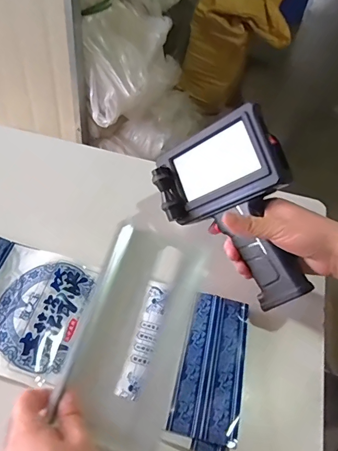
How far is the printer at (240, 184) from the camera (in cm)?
44.3
